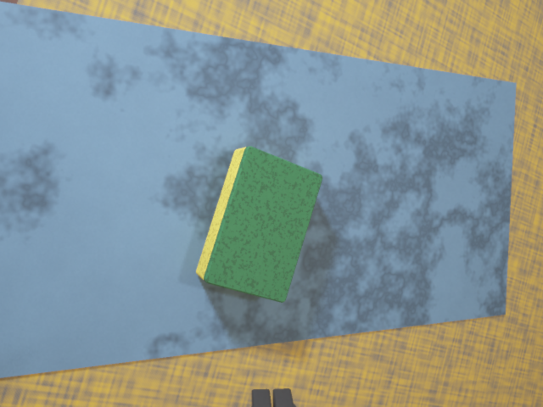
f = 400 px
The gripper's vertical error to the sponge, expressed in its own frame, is 10 millimeters up.
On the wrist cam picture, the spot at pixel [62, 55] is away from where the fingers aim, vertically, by 119 millimeters up.
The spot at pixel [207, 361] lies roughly 175 millimeters from the fingertips.
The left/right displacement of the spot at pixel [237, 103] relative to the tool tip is 9 millimeters to the left.
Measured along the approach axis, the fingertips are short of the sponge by 149 millimeters.
